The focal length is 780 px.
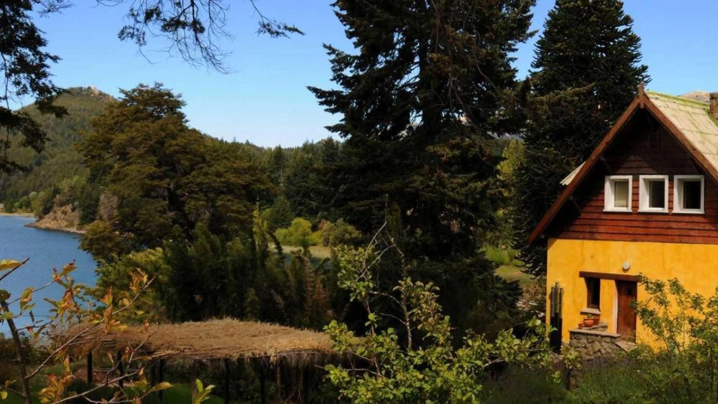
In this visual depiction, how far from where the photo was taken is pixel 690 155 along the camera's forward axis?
19.6 metres

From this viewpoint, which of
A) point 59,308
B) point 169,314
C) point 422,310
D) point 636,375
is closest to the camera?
point 59,308

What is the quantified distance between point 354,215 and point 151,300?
591 centimetres

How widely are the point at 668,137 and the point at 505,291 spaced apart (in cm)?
840

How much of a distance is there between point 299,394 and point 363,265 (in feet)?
41.9

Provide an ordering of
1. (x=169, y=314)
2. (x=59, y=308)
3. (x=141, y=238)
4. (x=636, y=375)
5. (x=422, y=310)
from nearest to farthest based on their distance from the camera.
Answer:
1. (x=59, y=308)
2. (x=422, y=310)
3. (x=636, y=375)
4. (x=169, y=314)
5. (x=141, y=238)

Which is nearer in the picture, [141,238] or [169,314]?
[169,314]

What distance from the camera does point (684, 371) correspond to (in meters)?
9.77

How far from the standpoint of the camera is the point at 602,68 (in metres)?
26.1

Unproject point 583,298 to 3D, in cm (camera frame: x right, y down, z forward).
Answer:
(644, 276, 2234)

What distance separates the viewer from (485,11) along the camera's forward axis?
13.7 meters

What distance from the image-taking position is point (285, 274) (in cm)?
2056

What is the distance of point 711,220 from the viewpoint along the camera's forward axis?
19.6 meters

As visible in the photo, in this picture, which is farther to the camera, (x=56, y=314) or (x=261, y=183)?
(x=261, y=183)

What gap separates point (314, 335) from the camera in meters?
13.7

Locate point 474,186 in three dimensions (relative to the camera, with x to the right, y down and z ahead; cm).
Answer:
(294, -39, 1988)

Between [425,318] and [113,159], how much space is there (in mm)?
34496

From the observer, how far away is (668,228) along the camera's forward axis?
67.0ft

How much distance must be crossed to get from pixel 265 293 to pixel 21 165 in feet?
22.9

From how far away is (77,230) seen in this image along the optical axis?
199 feet

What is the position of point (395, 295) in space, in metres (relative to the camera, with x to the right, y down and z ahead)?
(0.88, 2.28, 18.82)

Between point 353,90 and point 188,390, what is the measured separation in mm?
9120

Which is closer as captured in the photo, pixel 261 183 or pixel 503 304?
pixel 503 304
